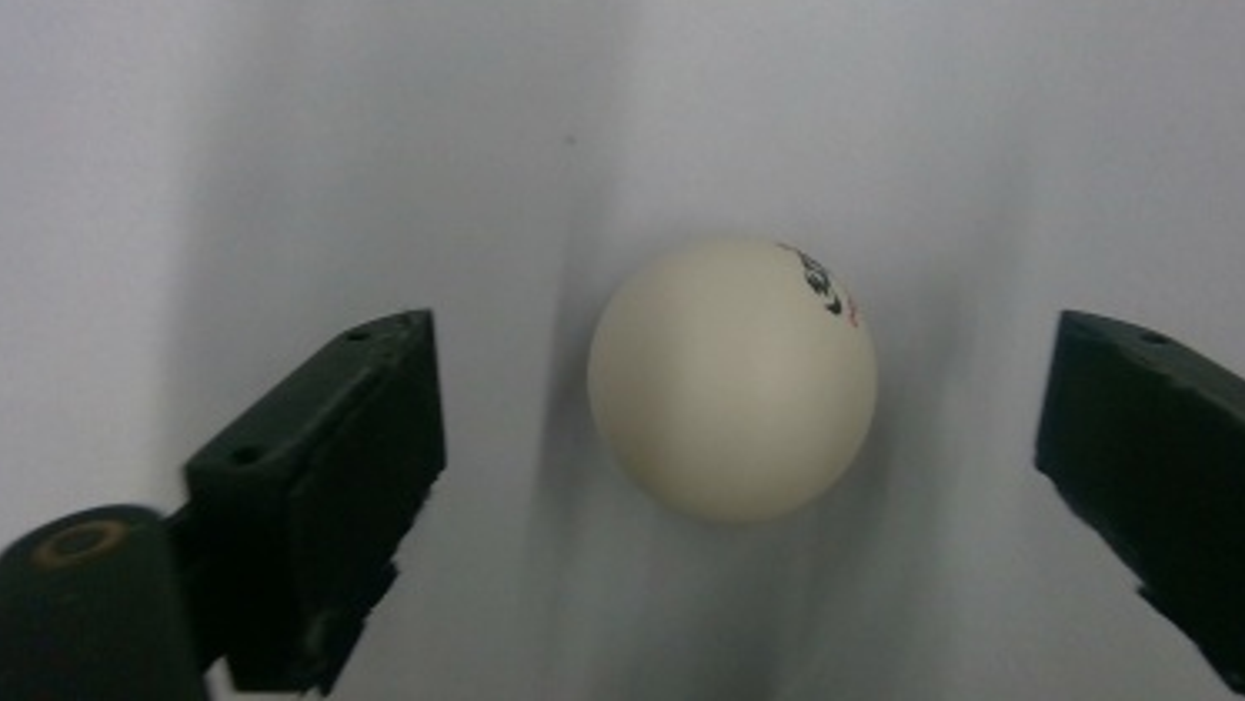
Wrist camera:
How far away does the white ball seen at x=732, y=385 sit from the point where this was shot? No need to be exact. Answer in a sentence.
Seen from the camera, the white ball seen at x=732, y=385 lies at a depth of 3 inches.
